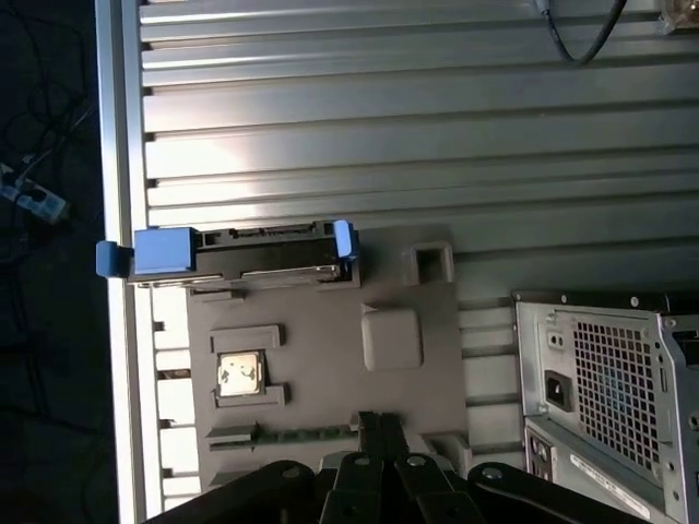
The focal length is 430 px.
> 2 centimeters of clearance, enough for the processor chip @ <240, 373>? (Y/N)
N
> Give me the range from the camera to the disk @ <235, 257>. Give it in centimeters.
20.2 centimeters from the camera.
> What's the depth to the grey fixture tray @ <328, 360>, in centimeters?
Around 34.7 centimeters.
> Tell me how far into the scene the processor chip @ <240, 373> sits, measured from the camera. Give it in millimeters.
Its depth is about 336 millimeters.
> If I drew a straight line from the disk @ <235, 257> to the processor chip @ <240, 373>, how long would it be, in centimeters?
roughly 16.3 centimeters
